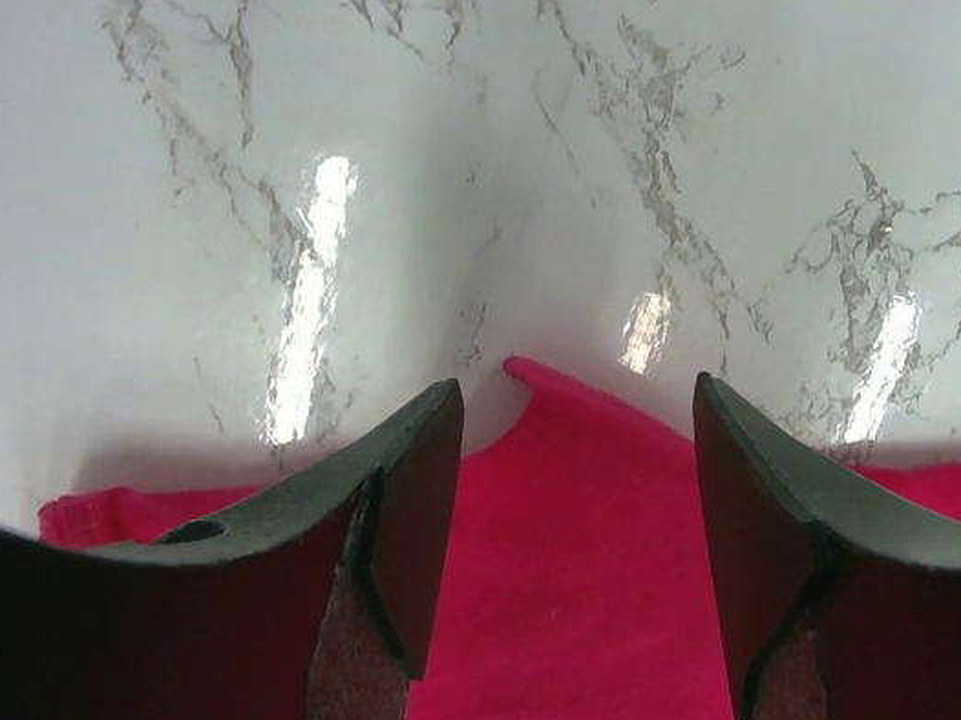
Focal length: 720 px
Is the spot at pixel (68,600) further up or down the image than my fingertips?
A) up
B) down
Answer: B)
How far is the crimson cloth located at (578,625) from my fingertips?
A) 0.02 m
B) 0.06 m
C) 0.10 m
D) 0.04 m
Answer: C)
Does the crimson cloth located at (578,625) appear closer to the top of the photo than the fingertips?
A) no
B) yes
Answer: A)
